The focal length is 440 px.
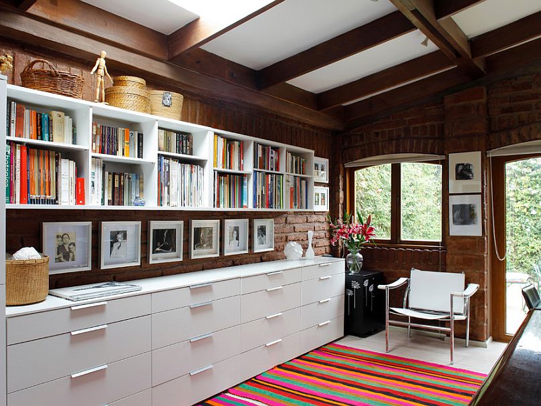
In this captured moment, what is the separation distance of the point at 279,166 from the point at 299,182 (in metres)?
0.38

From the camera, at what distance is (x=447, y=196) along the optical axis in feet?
15.7

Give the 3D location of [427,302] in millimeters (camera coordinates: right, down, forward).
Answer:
(1649, 1046, 4582)

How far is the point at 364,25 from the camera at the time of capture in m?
3.36

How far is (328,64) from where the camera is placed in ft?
12.0

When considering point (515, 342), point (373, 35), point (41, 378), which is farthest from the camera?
point (373, 35)

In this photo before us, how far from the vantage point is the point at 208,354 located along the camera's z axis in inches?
123

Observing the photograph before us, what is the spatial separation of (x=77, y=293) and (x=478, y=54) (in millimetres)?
3693

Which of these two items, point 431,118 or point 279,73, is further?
point 431,118

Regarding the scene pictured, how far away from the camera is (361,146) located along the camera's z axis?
17.4ft

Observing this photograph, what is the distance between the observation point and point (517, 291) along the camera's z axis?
4.59 metres

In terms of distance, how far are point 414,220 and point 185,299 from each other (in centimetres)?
315

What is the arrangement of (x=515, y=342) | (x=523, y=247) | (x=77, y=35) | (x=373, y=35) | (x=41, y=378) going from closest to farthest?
(x=515, y=342)
(x=41, y=378)
(x=77, y=35)
(x=373, y=35)
(x=523, y=247)

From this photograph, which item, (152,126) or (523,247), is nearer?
(152,126)

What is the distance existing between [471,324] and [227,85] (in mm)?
3440

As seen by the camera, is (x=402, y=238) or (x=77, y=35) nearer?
(x=77, y=35)

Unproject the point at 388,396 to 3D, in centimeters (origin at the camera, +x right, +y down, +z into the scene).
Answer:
(88, 144, 325)

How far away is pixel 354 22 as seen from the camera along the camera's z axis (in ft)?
10.8

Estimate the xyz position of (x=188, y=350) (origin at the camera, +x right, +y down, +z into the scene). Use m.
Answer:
(-0.56, 1.00, 2.97)

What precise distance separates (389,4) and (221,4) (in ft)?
3.95

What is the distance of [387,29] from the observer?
326 centimetres

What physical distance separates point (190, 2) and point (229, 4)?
24 cm

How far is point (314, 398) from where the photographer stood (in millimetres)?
3206
